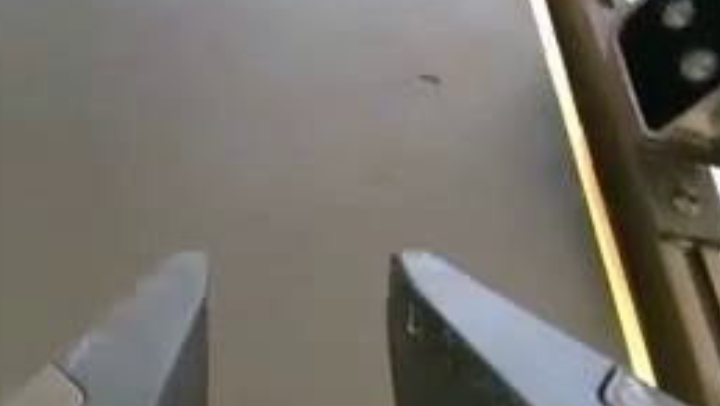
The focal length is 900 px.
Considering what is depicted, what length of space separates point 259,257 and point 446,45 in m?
0.097

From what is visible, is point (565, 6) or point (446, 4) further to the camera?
point (565, 6)

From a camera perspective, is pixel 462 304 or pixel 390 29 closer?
pixel 462 304

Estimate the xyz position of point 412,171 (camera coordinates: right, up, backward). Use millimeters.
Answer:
(12, 8, -232)

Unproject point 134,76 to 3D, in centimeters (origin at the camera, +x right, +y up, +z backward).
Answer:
(-5.4, 3.0, -21.0)

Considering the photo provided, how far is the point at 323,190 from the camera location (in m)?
0.216

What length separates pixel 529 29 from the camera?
0.281 meters

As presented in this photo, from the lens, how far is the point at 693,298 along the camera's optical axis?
0.245 metres

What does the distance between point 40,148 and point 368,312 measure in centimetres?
8.1

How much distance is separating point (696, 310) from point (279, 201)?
4.29 inches

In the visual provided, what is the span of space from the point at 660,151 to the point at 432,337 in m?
0.184

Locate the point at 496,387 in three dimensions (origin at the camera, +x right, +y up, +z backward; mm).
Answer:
(10, -14, -75)

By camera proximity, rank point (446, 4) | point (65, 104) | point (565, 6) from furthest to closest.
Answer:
point (565, 6) > point (446, 4) > point (65, 104)

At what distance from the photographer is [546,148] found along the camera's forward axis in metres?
0.257

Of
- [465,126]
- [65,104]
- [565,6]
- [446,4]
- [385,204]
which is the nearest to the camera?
[65,104]

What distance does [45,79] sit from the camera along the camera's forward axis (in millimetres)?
198

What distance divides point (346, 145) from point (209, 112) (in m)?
0.035

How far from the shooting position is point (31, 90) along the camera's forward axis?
0.195m

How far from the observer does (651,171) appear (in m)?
0.258

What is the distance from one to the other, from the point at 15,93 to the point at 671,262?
6.63 inches

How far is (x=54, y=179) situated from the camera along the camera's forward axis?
186 millimetres

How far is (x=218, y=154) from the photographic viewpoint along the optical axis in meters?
0.209

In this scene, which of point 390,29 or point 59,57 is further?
point 390,29
